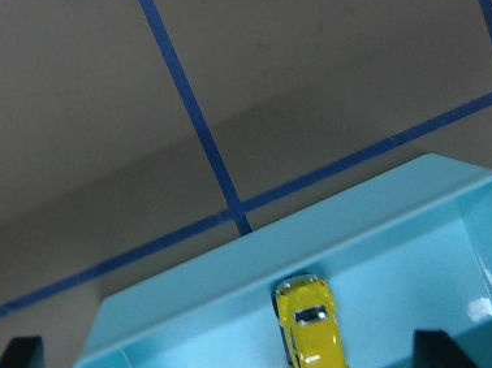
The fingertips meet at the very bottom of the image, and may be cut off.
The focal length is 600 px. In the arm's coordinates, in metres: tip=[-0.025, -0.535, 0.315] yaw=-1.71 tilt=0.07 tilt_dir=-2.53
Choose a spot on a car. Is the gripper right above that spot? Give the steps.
Car: pixel (305, 304)
Where the gripper would land: (177, 144)
Offset right in the picture ≈ 0.097 m
Offset up in the picture ≈ -0.126 m
Picture right, in the arm's axes = (cos(yaw), sin(yaw)) = (cos(-1.71), sin(-1.71)) = (-0.139, -0.990)
Picture up, in the arm's axes = (-sin(yaw), cos(yaw)) = (0.990, -0.139)
Move = offset right × picture right + offset up × picture up = 0.097 × (-0.139, -0.990) + (-0.126) × (0.990, -0.139) = (-0.138, -0.079) m
Target = tip + move = (-0.025, -0.535) + (-0.138, -0.079) = (-0.163, -0.614) m
Length of the move = √((-0.138)² + (-0.079)²) = 0.159 m
Lined up (within 0.02 m)? 0.159 ≥ 0.02, so no
